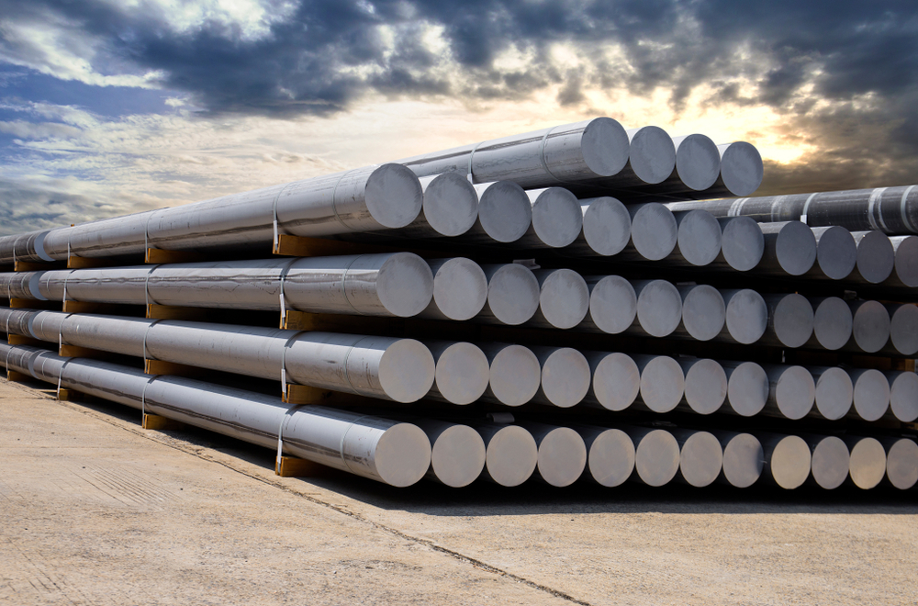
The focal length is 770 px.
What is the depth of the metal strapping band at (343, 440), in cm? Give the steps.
Edge pixels: (357, 417), (356, 474)
Physical size ~ 37.6 cm
Size in the image = sqrt((357 - 356)**2 + (474 - 417)**2) = 57 px
Depth = focal length * physical size / size in the image = 770 * 37.6 / 57 = 507.9 cm
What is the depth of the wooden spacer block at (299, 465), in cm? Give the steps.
Edge pixels: (277, 469), (328, 469)
Physical size ~ 38.4 cm
Size in the image = 328 - 277 = 51 px
Depth = focal length * physical size / size in the image = 770 * 38.4 / 51 = 579.8 cm
